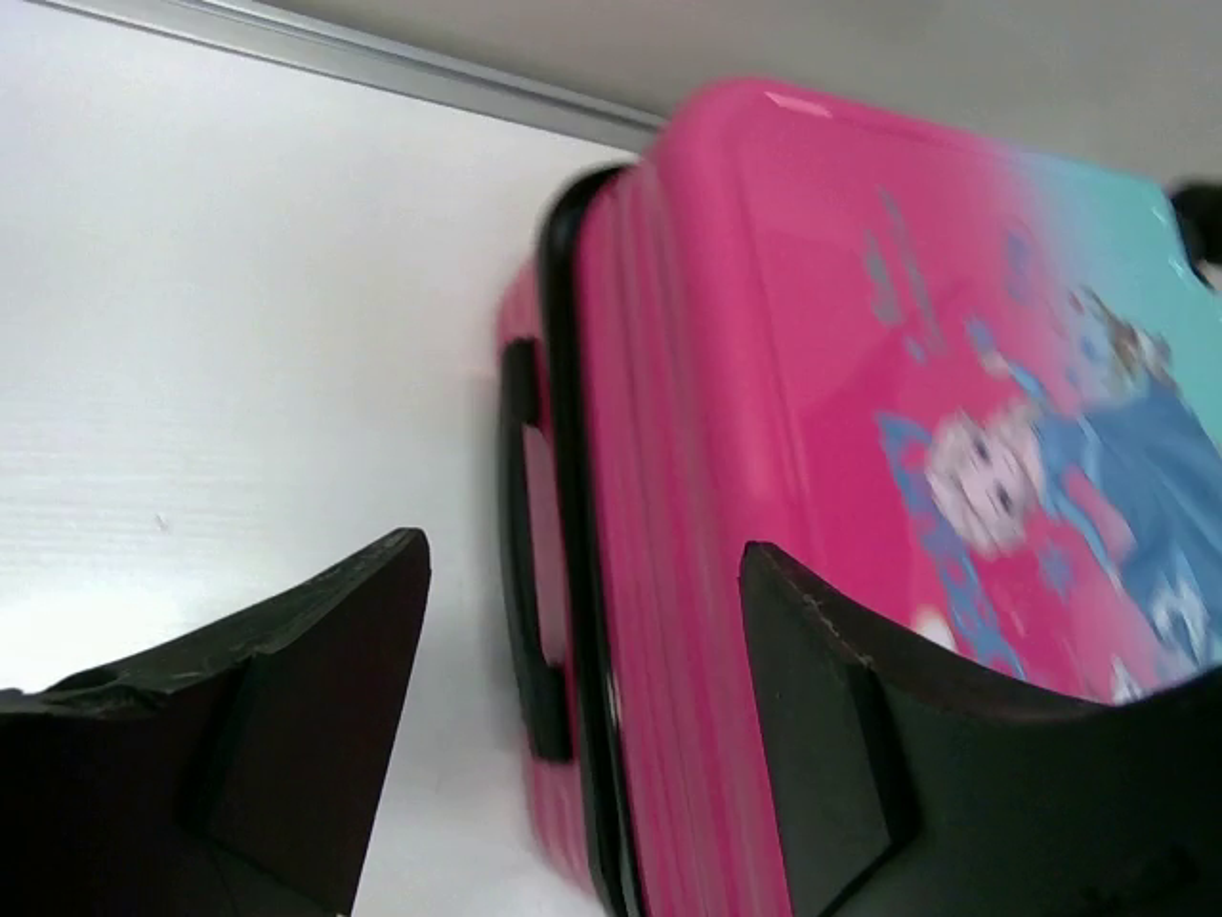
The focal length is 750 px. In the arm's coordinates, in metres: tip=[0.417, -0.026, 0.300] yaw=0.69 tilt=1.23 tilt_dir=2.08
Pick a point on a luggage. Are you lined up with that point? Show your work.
Luggage: pixel (764, 478)
Spot straight below the gripper: (356, 643)
Error right in the image ≈ 0.099 m
Error up in the image ≈ 0.046 m
Image right, in the arm's axes = (cos(yaw), sin(yaw)) = (cos(0.69), sin(0.69)) = (0.771, 0.637)
Image up, in the arm's axes = (-sin(yaw), cos(yaw)) = (-0.637, 0.771)
Move = error right · image right + error up · image up = 0.099 · (0.771, 0.637) + 0.046 · (-0.637, 0.771) = (0.047, 0.099) m
New position = tip + move = (0.417, -0.026) + (0.047, 0.099) = (0.464, 0.073) m
Distance to move = √(0.047² + 0.099²) = 0.110 m
Lined up (within 0.02 m)? 0.110 ≥ 0.02, so no
